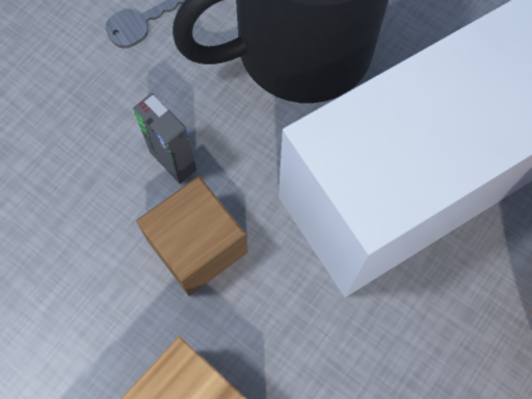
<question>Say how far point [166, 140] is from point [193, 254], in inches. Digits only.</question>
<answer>2</answer>
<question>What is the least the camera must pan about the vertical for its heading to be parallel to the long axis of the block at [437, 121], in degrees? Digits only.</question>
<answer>58</answer>
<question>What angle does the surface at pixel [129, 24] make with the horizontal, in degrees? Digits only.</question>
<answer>0</answer>
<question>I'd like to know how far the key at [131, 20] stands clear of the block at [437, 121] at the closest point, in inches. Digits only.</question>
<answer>5</answer>
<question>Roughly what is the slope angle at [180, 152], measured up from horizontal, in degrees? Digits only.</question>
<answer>90</answer>
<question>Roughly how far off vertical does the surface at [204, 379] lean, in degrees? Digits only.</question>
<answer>90</answer>
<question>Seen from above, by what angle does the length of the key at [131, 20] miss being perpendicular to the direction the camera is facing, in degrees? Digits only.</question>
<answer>33</answer>
